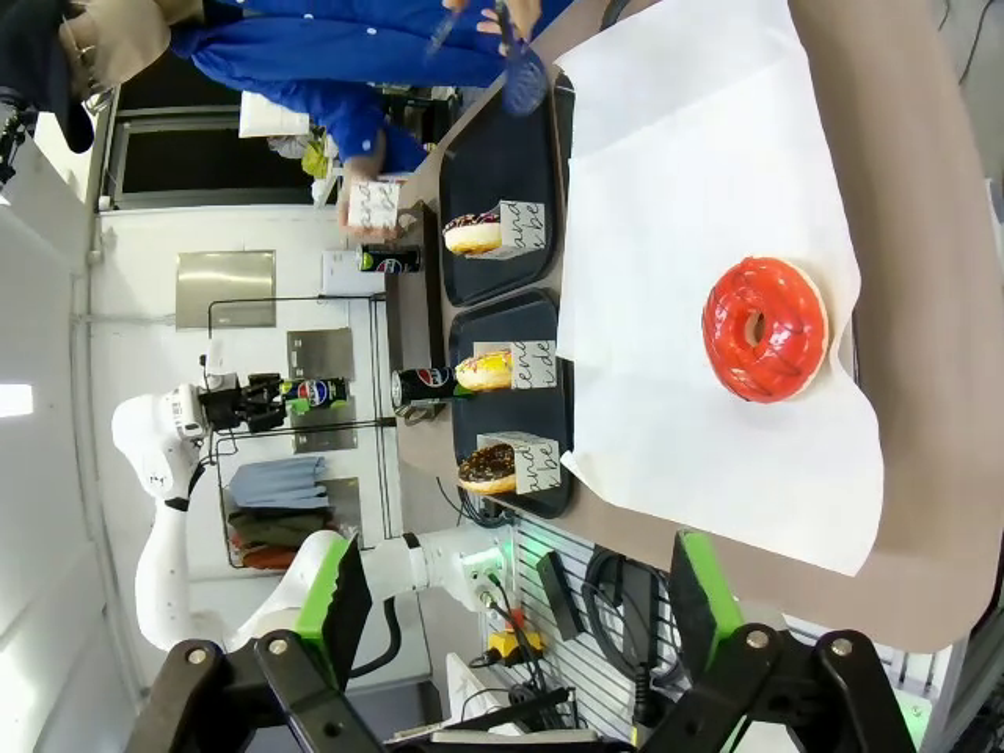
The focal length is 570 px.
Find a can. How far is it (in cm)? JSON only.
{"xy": [374, 258], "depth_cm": 99.2}
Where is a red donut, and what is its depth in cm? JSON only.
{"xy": [764, 322], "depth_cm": 31.9}
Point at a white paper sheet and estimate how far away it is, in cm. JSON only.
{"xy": [702, 168], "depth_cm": 39.0}
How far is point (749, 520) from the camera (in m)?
0.358
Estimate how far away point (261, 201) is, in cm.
448.9
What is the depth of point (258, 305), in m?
4.438
